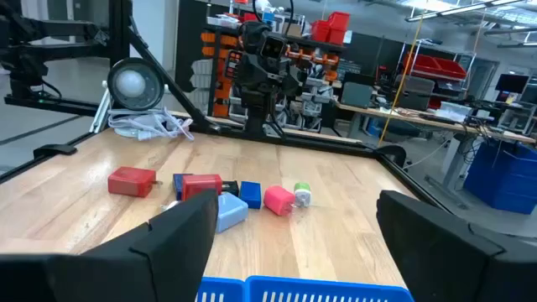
For someone standing across from the camera and looking straight back at it, is the dark blue block seen at 250,188 to the right or left of the red block seen at 131,180?
(A) right (B) left
(B) left
As the camera sees it, are both 'the gripper isn't left of the dark blue block seen at 250,188' and 'the dark blue block seen at 250,188 isn't right of the gripper' true?
(A) yes (B) no
(A) yes
Suppose the red block seen at 131,180 stays put and the gripper edges left from the camera's view. Does the gap between them shrink?
(A) yes (B) no
(A) yes
